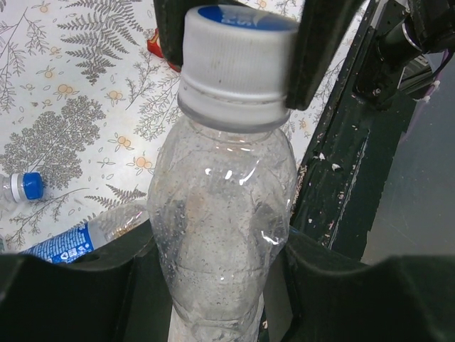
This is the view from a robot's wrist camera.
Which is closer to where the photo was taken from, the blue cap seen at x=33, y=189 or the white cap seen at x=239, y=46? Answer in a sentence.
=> Comparing the blue cap seen at x=33, y=189 and the white cap seen at x=239, y=46, the smaller distance from the camera belongs to the white cap.
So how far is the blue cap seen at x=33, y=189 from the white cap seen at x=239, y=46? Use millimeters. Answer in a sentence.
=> The Euclidean distance from the blue cap seen at x=33, y=189 to the white cap seen at x=239, y=46 measures 319 mm.
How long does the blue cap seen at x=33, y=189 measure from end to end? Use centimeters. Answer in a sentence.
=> Along its longest axis, the blue cap seen at x=33, y=189 measures 2.9 cm.
